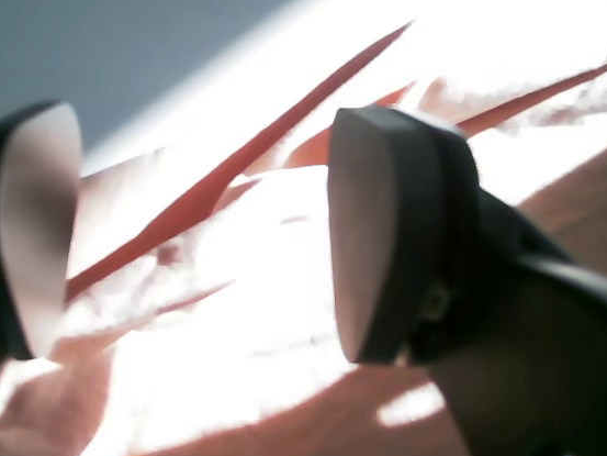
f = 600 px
The image puts pixel x=186, y=228 at a depth of 20.6 cm.
Measured from the camera, pixel x=121, y=29 is 22.3 cm away.
Measured point to point, pixel x=316, y=217 and pixel x=221, y=436 are 7.8 cm apart.
Pixel x=316, y=217 is at a depth of 20.4 cm.
Judging by eye, pixel x=239, y=185 is 20.9 cm from the camera.
Measured from the camera, pixel x=221, y=436 is 19.5 cm away.
A straight line from pixel x=121, y=29 to pixel x=186, y=228 would be 8.6 cm long.
